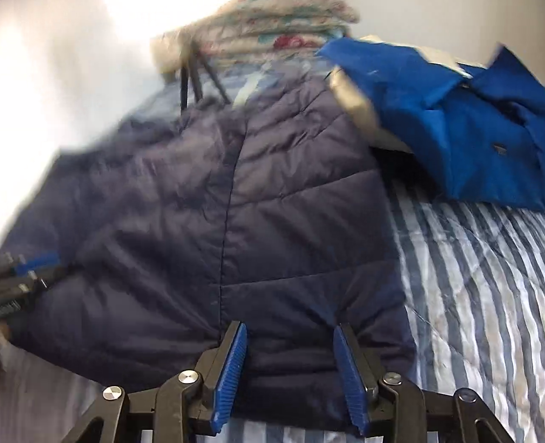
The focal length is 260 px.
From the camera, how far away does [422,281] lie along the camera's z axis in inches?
6.31

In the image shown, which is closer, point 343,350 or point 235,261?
point 343,350

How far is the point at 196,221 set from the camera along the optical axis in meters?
0.18

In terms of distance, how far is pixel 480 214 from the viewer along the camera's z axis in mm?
196

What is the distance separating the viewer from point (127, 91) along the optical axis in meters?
0.72

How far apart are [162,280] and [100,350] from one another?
64 mm

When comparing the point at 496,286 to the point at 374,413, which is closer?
the point at 374,413

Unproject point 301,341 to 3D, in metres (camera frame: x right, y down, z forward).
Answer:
(0.015, 0.060, 0.122)

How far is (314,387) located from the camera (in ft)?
0.35

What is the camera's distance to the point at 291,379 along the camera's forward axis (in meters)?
0.11

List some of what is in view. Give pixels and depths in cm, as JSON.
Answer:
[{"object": "bright blue shirt", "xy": [476, 134], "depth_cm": 15.1}, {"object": "blue-and-white striped cover", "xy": [498, 304], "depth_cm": 13.3}]

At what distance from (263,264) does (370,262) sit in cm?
6.1

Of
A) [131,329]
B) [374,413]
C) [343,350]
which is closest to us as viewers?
[374,413]

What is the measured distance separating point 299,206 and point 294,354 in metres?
0.09

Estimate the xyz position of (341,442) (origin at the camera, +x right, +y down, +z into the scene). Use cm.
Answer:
(3.5, 11.1, 9.4)

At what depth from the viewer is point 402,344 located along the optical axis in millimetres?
108

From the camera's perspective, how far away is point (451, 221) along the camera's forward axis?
0.20 metres

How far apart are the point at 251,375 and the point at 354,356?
57 mm
